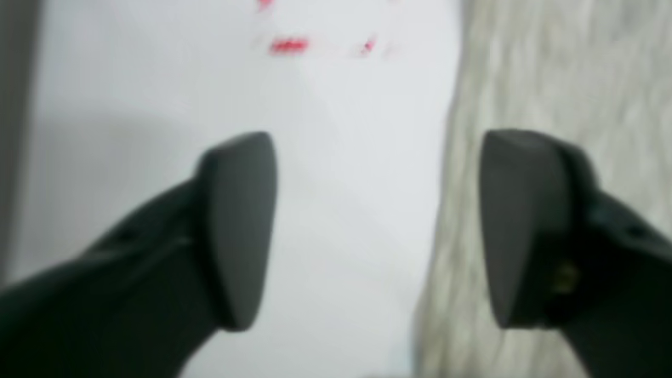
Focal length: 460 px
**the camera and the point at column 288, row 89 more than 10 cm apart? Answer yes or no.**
yes

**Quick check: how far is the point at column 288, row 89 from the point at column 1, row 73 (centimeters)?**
29.9 cm

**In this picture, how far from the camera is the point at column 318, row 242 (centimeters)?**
25.8 cm

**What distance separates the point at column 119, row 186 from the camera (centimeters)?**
30.2 cm

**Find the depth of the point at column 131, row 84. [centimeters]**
30.8 cm

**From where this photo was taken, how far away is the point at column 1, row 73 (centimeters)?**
42.6 cm

